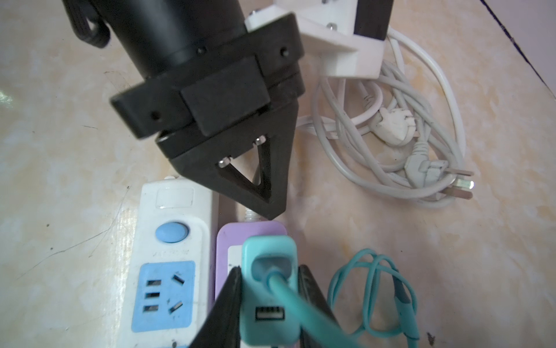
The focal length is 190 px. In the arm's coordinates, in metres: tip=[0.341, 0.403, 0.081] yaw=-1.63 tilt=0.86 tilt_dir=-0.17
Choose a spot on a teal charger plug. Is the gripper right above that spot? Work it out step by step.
Teal charger plug: pixel (265, 331)
Spot straight below the gripper: (257, 265)
Gap right in the image ≈ -0.003 m
Gap up in the image ≈ -0.014 m
Image right, in the arm's axes = (cos(yaw), sin(yaw)) = (cos(-1.63), sin(-1.63)) = (-0.059, -0.998)
Image up, in the arm's axes = (-sin(yaw), cos(yaw)) = (0.998, -0.059)
Move = gap right · image right + gap up · image up = -0.003 · (-0.059, -0.998) + (-0.014) · (0.998, -0.059) = (-0.014, 0.004) m
Target = tip + move = (0.341, 0.403) + (-0.014, 0.004) = (0.327, 0.407) m
Distance to move = √((-0.014)² + 0.004²) = 0.015 m
Lined up (within 0.02 m)? 0.015 < 0.02, so yes
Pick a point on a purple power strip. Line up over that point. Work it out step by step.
Purple power strip: pixel (228, 240)
Spot straight below the gripper: (257, 265)
Gap right in the image ≈ -0.022 m
Gap up in the image ≈ 0.017 m
Image right, in the arm's axes = (cos(yaw), sin(yaw)) = (cos(-1.63), sin(-1.63)) = (-0.059, -0.998)
Image up, in the arm's axes = (-sin(yaw), cos(yaw)) = (0.998, -0.059)
Move = gap right · image right + gap up · image up = -0.022 · (-0.059, -0.998) + 0.017 · (0.998, -0.059) = (0.018, 0.021) m
Target = tip + move = (0.341, 0.403) + (0.018, 0.021) = (0.359, 0.424) m
Distance to move = √(0.018² + 0.021²) = 0.028 m
Already lined up (within 0.02 m)? 0.028 ≥ 0.02, so no
